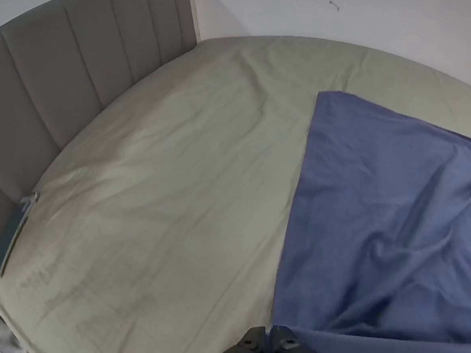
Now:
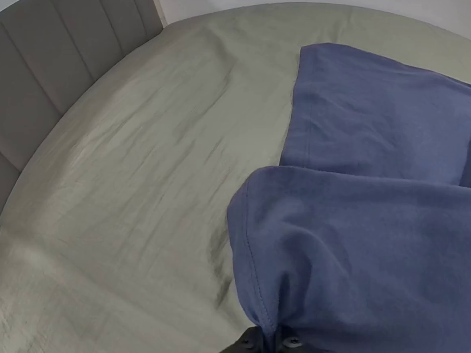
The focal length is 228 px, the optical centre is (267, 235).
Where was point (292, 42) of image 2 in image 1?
[311, 83]
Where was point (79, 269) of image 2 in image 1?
[142, 228]
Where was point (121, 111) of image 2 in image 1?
[171, 118]
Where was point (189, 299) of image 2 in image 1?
[233, 251]
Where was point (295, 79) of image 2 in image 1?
[311, 119]
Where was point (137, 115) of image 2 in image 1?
[188, 125]
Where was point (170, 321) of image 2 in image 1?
[219, 264]
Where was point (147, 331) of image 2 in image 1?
[201, 269]
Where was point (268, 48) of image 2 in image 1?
[292, 87]
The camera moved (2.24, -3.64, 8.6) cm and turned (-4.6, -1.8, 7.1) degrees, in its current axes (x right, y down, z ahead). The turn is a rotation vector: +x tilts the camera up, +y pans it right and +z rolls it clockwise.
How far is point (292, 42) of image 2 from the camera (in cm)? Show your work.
In image 1: (311, 83)
Lens distortion: too large to triangulate
Depth by eye ≈ 28.5 cm
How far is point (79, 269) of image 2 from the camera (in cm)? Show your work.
In image 1: (142, 228)
Lens distortion: too large to triangulate
Depth by eye ≈ 14.4 cm
